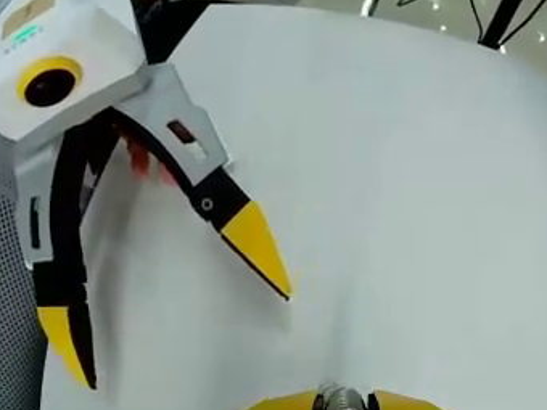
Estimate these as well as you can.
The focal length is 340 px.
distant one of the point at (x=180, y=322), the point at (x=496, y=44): the point at (x=496, y=44)
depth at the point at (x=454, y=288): 19.7 centimetres
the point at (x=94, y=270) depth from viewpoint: 21.8 centimetres
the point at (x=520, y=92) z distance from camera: 29.8 centimetres
